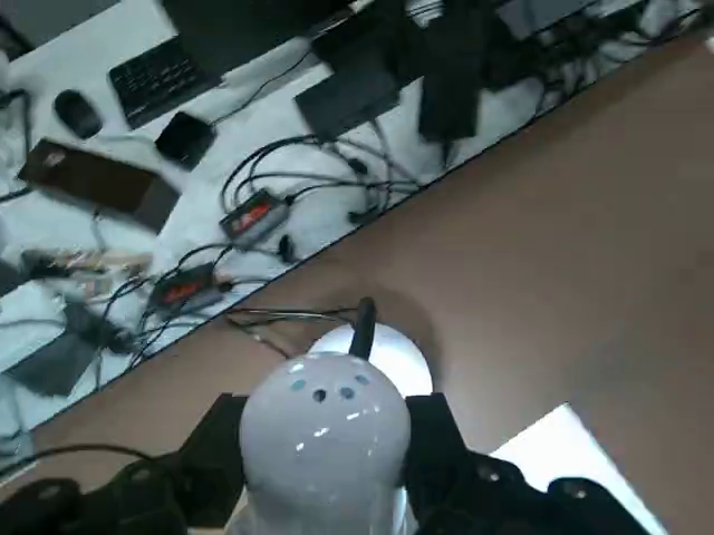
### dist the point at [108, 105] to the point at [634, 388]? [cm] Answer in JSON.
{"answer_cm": 91}

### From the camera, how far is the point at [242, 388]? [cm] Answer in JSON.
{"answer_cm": 56}

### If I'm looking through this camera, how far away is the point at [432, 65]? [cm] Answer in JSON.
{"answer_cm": 62}

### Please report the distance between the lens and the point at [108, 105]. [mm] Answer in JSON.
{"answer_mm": 749}

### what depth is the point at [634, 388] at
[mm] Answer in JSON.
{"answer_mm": 503}

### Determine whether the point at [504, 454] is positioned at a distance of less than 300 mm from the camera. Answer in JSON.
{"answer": false}

